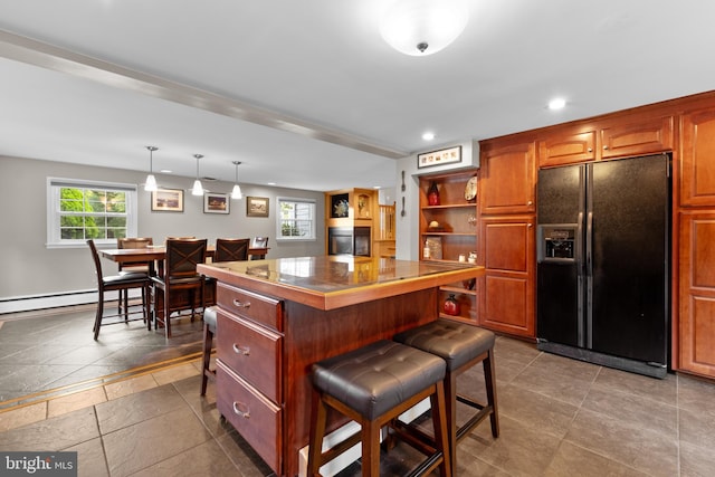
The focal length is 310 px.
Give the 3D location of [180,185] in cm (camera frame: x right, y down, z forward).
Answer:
(-338, -100, 600)

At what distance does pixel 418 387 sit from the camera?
122 cm

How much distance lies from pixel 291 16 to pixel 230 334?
5.57 feet

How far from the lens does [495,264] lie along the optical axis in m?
3.60

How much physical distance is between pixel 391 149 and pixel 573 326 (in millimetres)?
2776

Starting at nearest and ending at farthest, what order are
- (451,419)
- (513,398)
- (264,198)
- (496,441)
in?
(451,419) → (496,441) → (513,398) → (264,198)

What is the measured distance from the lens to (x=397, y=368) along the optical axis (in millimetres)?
1226

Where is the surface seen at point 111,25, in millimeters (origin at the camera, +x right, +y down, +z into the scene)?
(-1316, -1140, 1677)

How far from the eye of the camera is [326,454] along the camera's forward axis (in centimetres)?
135

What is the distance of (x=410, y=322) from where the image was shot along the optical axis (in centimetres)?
189

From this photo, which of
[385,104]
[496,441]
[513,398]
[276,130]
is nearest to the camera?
[496,441]

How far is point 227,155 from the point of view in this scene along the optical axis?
14.8 ft

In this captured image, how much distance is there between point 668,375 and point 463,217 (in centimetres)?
245

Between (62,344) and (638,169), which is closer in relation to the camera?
(638,169)

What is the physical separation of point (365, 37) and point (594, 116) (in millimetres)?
2441

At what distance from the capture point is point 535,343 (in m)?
3.33

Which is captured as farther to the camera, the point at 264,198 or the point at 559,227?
the point at 264,198

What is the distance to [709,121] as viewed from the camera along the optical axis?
247 cm

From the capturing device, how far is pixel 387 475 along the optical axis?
1.51 metres

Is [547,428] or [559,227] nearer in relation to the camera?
[547,428]

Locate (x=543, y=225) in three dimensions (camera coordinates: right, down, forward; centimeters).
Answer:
(182, -13, 308)

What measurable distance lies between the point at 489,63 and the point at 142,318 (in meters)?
4.53

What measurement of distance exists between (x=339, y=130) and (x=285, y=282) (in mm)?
2525
